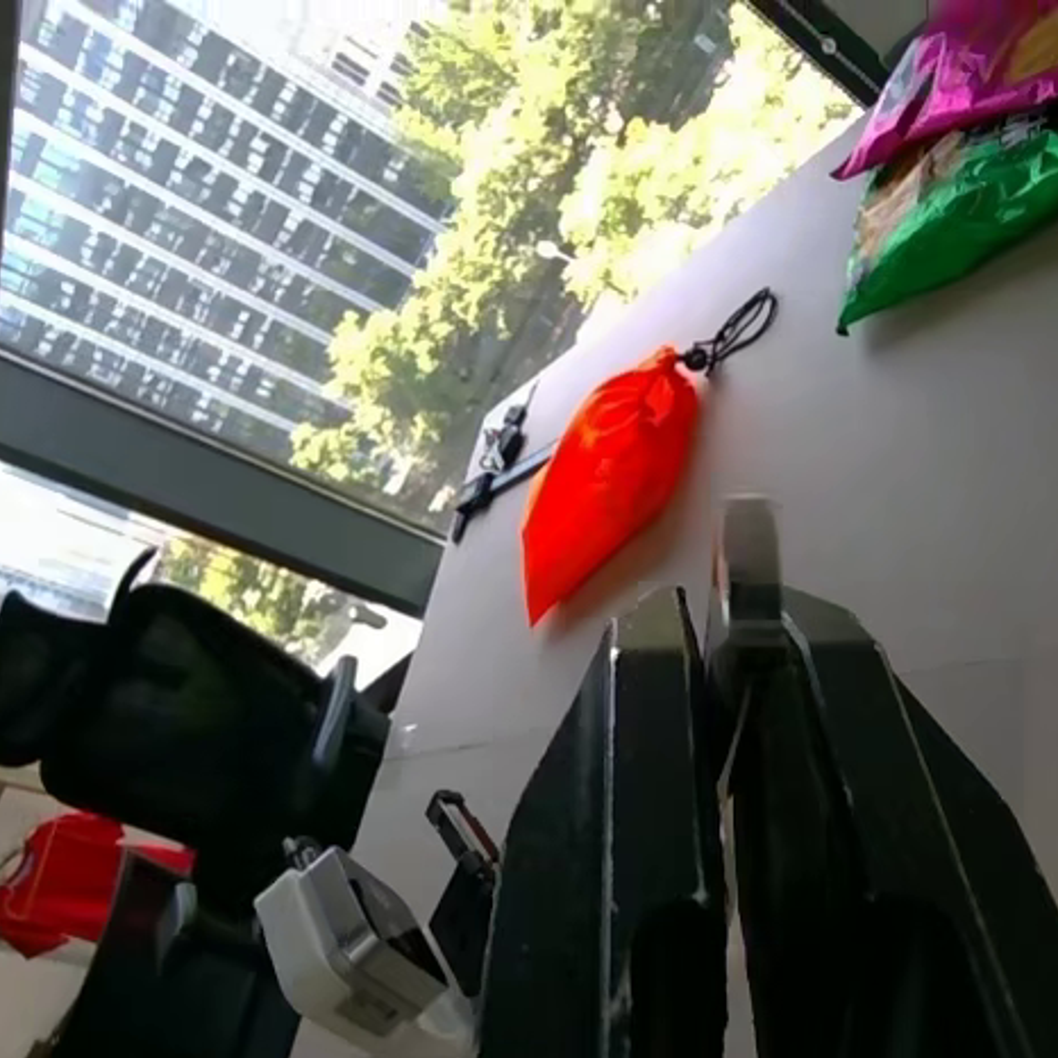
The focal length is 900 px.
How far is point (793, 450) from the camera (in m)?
0.49
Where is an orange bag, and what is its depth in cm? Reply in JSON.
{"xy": [620, 455], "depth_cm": 56.7}
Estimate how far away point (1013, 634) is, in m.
0.33
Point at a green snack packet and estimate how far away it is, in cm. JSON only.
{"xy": [963, 194], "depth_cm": 39.7}
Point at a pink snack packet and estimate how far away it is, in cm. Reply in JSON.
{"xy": [988, 57], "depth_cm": 40.6}
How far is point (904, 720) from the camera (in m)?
0.07
